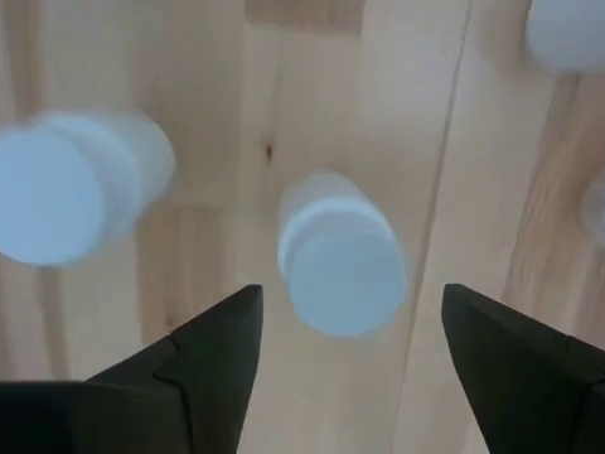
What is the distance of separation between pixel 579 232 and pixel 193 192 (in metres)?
0.185

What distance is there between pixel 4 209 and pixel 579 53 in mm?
190

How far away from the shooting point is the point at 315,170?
0.584 feet

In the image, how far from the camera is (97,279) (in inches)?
7.37

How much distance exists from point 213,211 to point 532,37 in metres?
0.151

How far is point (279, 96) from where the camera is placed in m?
0.168

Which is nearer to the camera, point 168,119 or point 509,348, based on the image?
point 509,348

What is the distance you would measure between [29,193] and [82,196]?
0.012 metres

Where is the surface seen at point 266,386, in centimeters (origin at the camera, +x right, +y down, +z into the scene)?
(-1.8, 8.3, 21.1)

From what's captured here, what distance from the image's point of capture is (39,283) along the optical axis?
186mm

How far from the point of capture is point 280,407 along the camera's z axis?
21.6cm

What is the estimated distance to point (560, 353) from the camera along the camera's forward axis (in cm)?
6.5

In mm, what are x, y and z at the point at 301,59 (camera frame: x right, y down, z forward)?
(0, -67, 164)

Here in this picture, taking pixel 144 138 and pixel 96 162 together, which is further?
pixel 144 138

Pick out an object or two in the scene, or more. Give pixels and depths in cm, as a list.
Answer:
- upright pill bottle (340, 257): 11.6 cm

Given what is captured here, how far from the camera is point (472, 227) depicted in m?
0.191

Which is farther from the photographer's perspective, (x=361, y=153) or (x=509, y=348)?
(x=361, y=153)

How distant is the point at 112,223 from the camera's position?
11.5 centimetres
